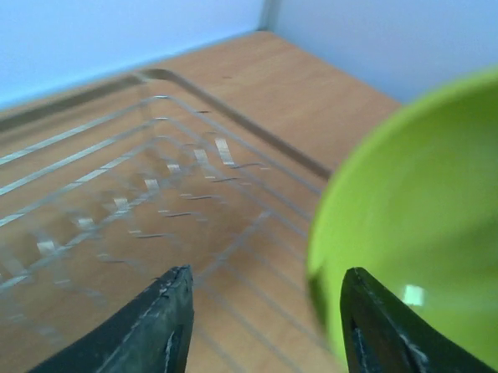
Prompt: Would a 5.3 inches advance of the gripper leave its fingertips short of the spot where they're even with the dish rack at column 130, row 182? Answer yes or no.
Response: yes

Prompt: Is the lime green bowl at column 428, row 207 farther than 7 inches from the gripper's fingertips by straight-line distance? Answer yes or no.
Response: no

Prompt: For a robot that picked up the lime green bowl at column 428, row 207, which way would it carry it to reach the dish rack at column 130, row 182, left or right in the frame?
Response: left

